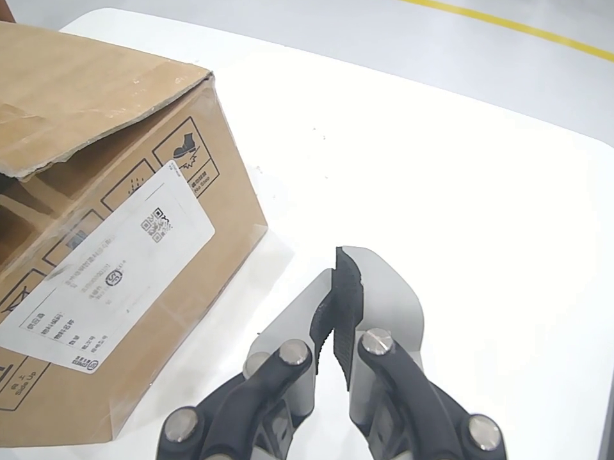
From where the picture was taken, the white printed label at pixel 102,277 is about 6.9 inches away.
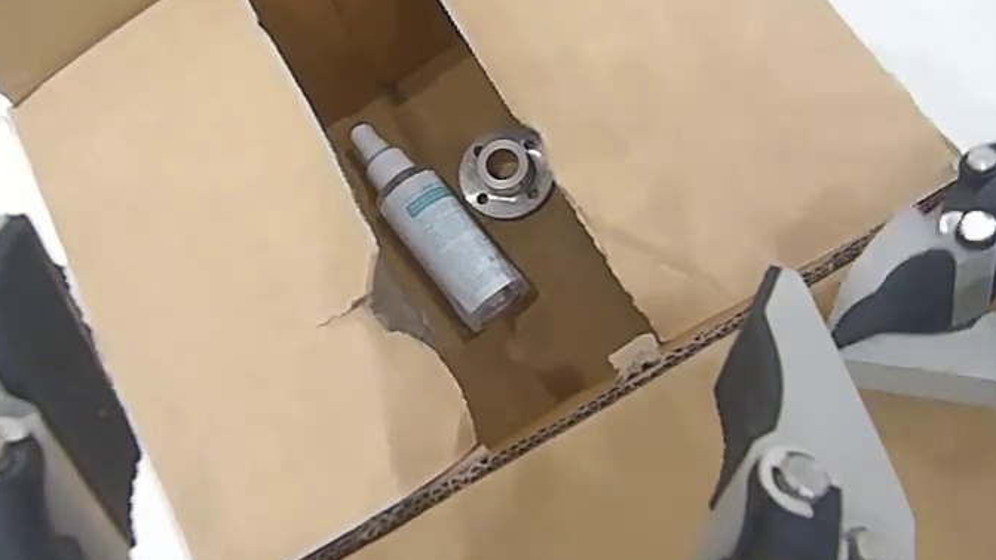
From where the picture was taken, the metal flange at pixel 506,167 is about 15.7 inches away.
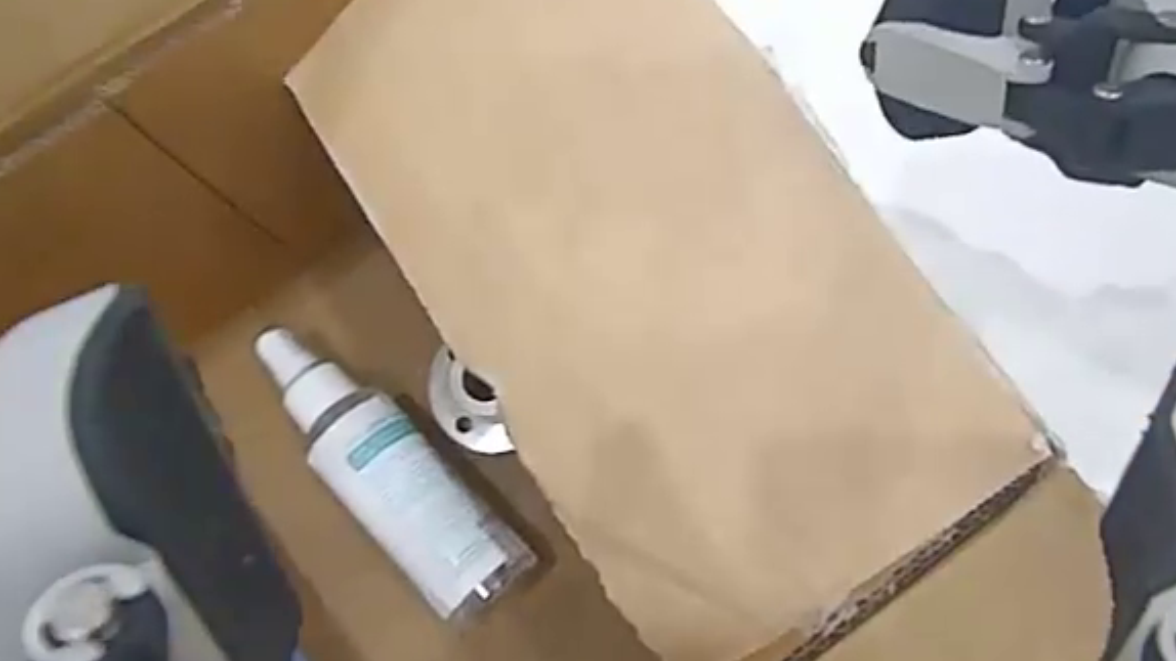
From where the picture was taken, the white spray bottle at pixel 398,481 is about 14.1 inches away.
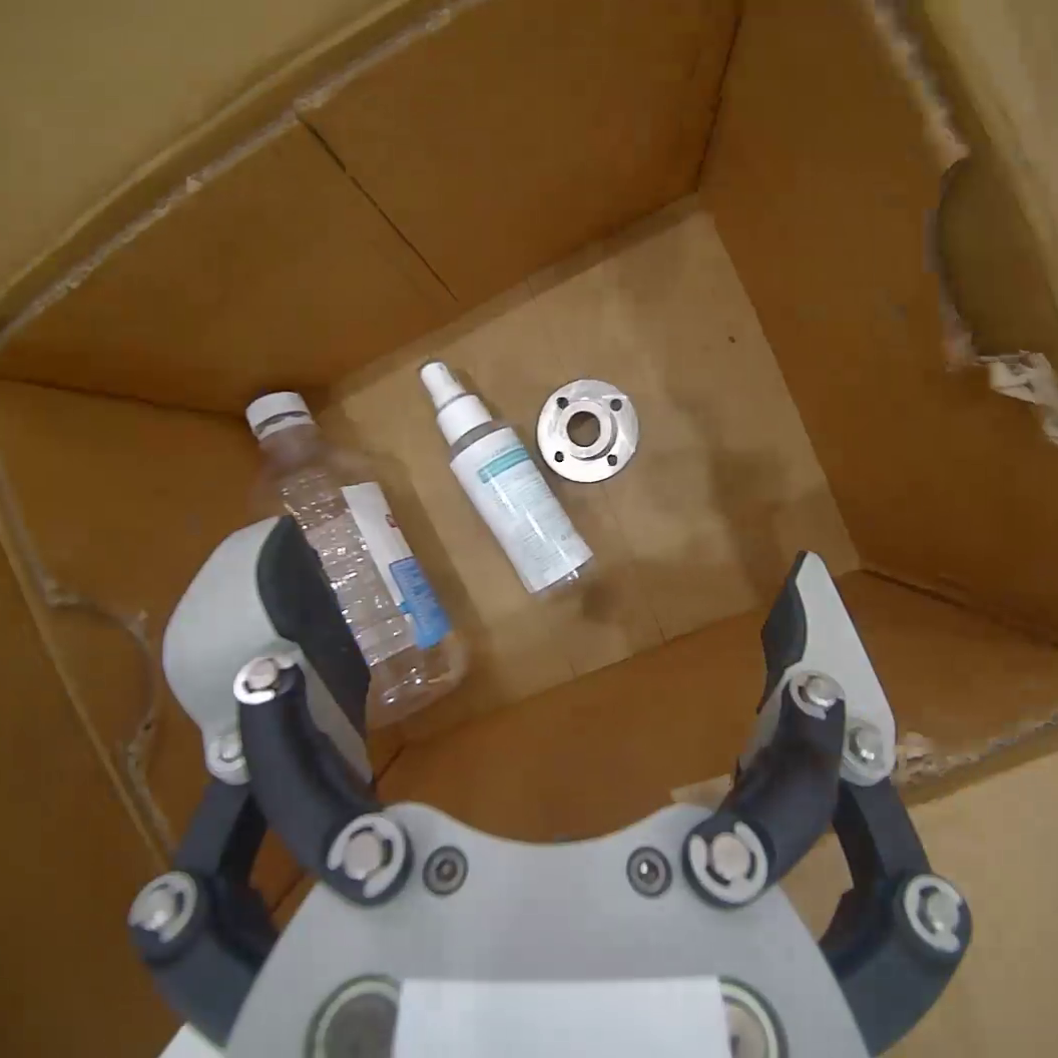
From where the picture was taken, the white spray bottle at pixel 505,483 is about 9.5 inches away.
